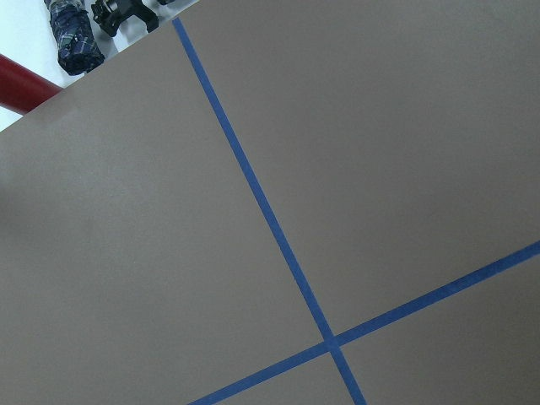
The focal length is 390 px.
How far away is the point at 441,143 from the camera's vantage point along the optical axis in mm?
368

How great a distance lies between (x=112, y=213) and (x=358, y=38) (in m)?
0.326

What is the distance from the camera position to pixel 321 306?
37.5 centimetres

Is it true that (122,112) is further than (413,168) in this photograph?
Yes

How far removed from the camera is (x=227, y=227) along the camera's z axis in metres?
0.409

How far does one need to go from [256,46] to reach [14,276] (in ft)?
1.275

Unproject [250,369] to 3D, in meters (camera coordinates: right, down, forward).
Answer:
(-0.020, 0.162, 0.384)

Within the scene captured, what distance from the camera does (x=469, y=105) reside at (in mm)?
367

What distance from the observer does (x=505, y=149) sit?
1.161 feet

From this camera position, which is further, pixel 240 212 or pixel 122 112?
pixel 122 112

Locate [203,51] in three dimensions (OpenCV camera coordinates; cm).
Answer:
(-7.5, -17.4, 44.3)

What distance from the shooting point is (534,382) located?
1.065 ft

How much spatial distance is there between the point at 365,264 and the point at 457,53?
22.0cm

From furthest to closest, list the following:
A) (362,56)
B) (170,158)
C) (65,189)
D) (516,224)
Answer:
(65,189) > (170,158) > (362,56) > (516,224)

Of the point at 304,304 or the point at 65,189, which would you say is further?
the point at 65,189

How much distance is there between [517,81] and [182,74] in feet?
1.115

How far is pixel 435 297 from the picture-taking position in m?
0.352

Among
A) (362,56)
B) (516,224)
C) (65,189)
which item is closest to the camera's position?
(516,224)

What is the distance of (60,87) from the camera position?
1.941 ft

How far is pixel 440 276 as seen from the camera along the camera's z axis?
35.3cm

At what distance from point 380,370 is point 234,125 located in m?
0.281

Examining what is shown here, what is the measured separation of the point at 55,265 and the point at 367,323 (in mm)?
353

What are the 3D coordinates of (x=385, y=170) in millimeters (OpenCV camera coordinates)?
(110, -33, 378)
